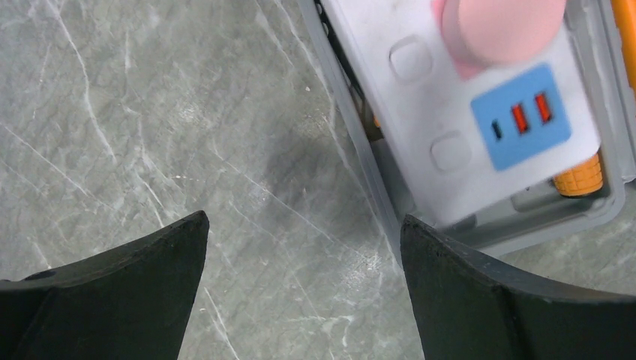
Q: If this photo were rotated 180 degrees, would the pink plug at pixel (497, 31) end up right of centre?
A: No.
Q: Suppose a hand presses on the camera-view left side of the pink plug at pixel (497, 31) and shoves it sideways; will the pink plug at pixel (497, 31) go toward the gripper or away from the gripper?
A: Away from the gripper.
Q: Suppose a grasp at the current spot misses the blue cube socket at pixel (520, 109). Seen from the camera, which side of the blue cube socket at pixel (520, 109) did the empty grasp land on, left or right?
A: Left.
